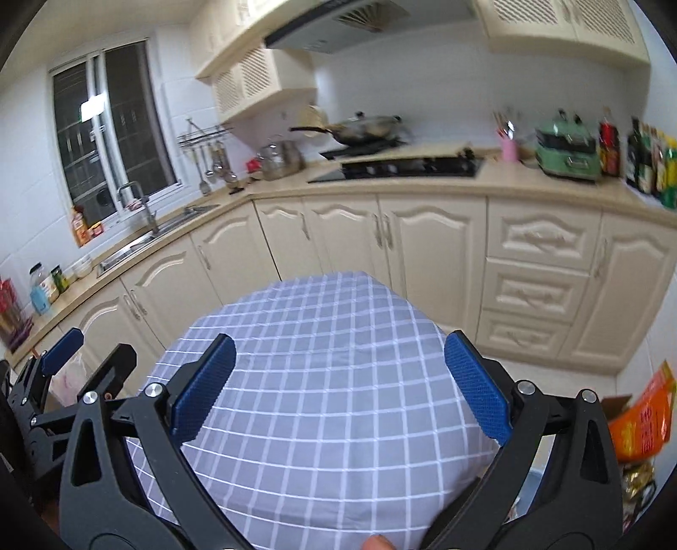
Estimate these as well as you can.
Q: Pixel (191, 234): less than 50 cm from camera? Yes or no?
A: No.
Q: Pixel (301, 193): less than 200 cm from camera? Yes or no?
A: Yes.
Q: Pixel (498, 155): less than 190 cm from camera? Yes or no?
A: Yes.
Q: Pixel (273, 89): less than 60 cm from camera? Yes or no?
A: No.
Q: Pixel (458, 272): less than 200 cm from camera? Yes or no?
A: Yes.
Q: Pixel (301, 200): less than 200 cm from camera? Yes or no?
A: Yes.
